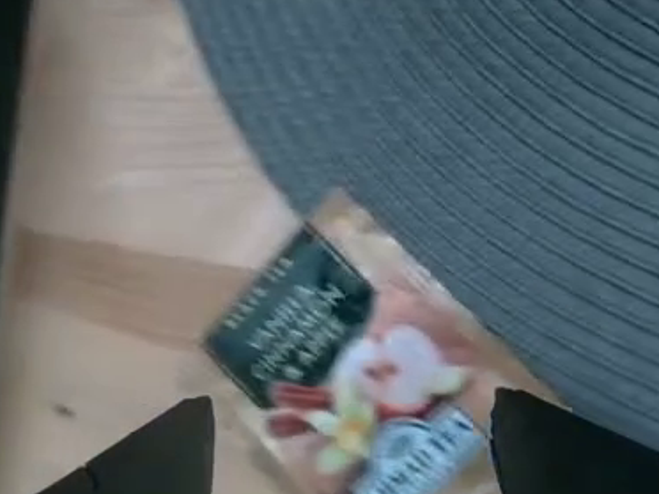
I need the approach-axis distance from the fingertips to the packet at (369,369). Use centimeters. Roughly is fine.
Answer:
4 cm
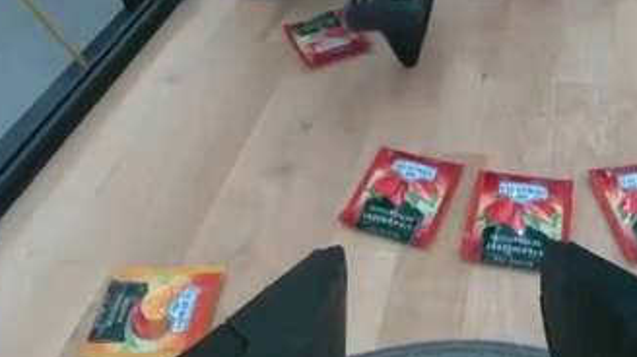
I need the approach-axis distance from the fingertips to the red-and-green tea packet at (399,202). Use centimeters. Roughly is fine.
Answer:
30 cm
